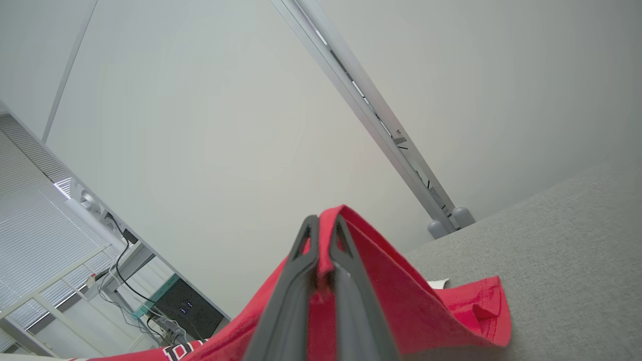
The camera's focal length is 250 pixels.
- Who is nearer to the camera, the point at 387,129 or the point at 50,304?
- The point at 387,129
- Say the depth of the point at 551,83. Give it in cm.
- 47.1 centimeters
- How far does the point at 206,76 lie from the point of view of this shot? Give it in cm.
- 64.8 centimeters
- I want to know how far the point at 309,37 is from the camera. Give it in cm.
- 55.2 centimeters
